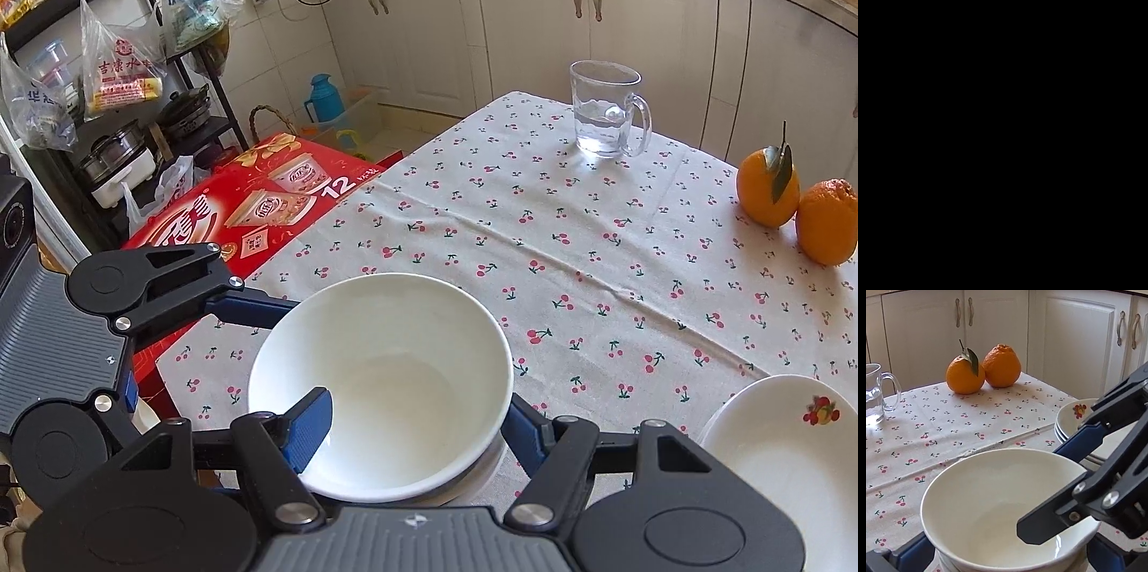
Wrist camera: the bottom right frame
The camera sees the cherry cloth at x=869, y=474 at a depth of thirty-three centimetres.
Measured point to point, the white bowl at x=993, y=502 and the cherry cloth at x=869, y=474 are twenty-two centimetres apart.
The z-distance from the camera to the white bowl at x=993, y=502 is nineteen centimetres.
